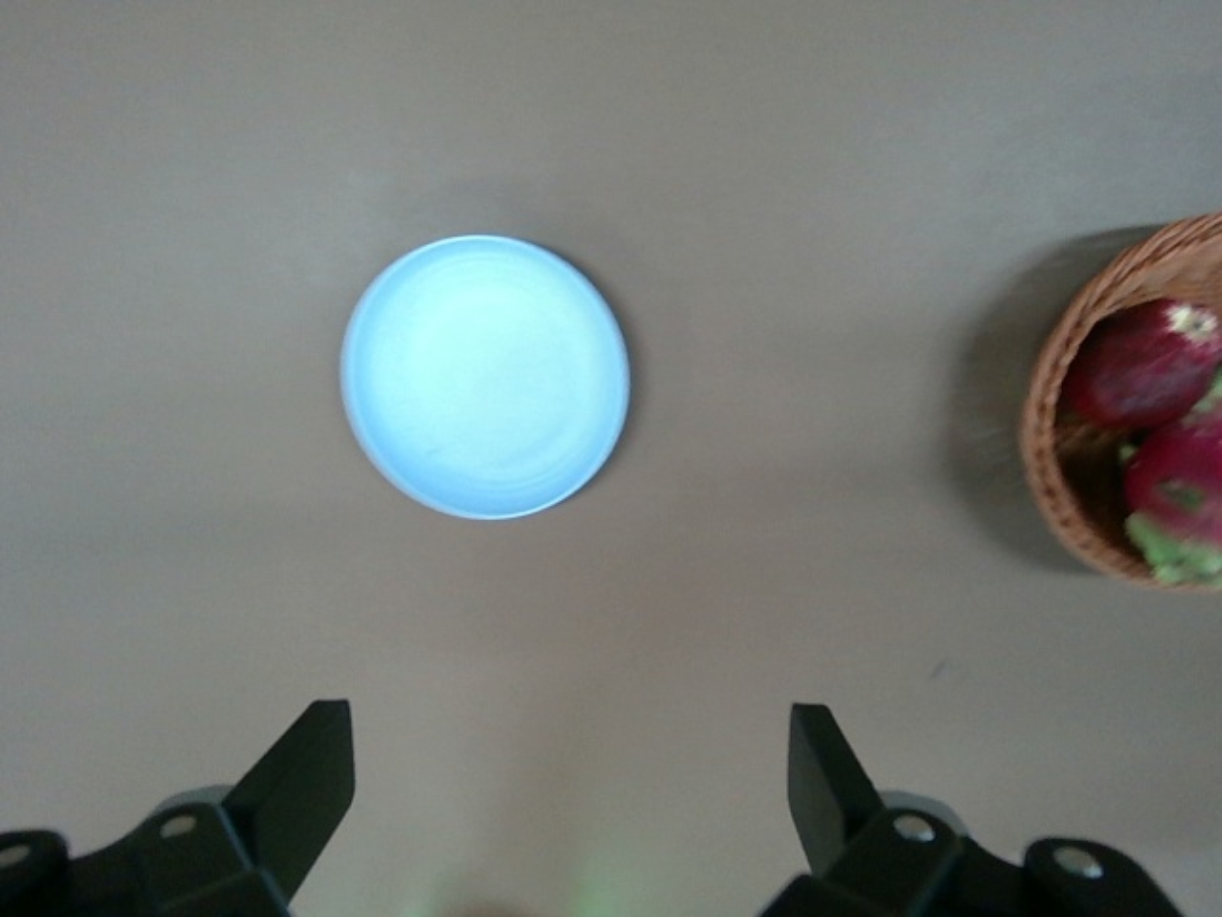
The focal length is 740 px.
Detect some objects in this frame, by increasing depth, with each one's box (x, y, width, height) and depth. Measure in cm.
1. brown wicker basket: [1020, 214, 202, 376], 52.1 cm
2. light blue plate: [342, 235, 288, 285], 53.5 cm

